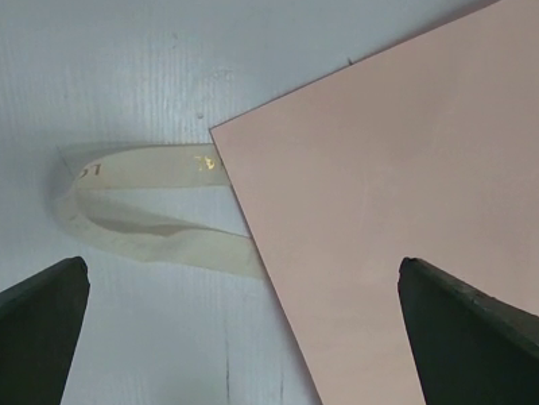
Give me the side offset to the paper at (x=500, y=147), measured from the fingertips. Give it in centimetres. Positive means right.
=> +19.0
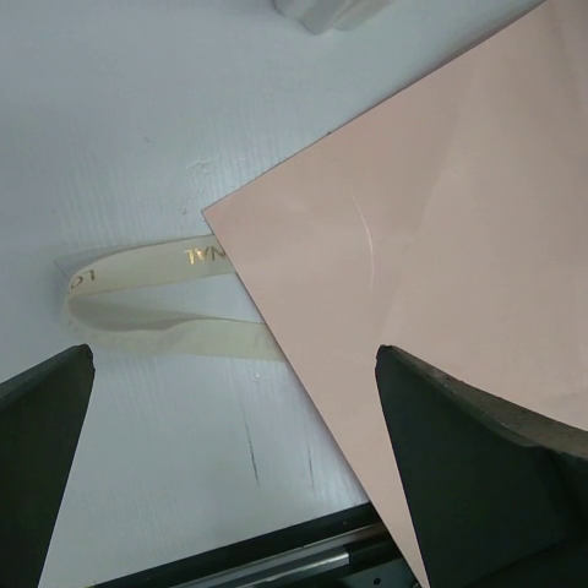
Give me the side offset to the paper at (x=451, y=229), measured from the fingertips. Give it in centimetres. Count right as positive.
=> +14.7
